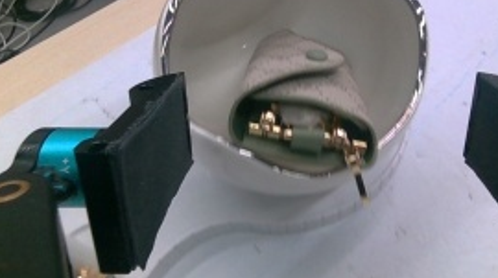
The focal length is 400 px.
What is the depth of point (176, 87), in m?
0.10
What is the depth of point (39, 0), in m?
1.31
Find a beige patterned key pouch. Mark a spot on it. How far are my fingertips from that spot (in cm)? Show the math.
Where the fingertips would meet: at (329, 116), depth ≈ 11.2 cm
Beige patterned key pouch: at (299, 120), depth ≈ 16.2 cm
Ahead = object depth - fingertip depth = 16.2 - 11.2 = 5.0 cm
Right of the fingertips ≈ -0.7 cm
Down from the fingertips ≈ 0.5 cm
Total distance = √(ahead² + right² + down²) = √(5.0² + (-0.7)² + 0.5²) = 5.1 cm
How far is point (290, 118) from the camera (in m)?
0.16
